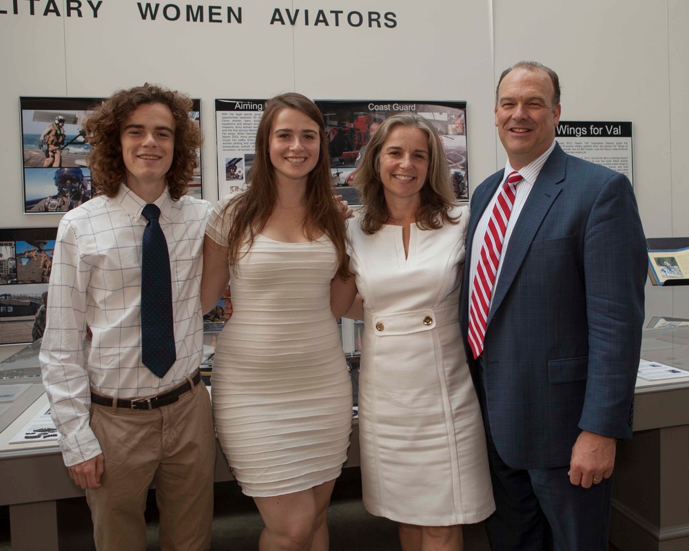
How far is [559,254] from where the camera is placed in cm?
153

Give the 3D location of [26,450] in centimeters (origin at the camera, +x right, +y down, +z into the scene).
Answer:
(-96, 52, 172)

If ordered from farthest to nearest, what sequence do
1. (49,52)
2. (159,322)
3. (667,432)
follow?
(49,52) → (667,432) → (159,322)

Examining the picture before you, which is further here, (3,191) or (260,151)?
(3,191)

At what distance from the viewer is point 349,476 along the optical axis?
3.36 m

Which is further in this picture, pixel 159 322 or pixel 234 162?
pixel 234 162

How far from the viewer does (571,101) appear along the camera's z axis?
3605 mm

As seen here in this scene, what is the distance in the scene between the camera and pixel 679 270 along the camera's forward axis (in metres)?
3.46

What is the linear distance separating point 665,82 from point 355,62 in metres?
2.07

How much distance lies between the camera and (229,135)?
314cm

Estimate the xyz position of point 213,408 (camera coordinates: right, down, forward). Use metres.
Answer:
(-0.42, 0.42, 1.83)

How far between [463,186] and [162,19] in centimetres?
192

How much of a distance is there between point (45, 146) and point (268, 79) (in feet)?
4.00

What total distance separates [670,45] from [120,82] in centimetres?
340

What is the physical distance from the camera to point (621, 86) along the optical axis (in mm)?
3666

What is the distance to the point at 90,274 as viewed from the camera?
155 cm

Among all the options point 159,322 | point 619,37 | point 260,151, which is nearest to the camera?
point 159,322

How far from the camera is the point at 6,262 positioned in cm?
299

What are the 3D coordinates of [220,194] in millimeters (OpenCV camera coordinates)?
(-686, -446, 3164)

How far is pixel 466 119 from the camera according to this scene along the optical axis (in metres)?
3.43

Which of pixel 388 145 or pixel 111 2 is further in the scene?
pixel 111 2

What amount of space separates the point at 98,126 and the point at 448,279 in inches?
44.2

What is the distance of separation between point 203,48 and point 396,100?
111cm
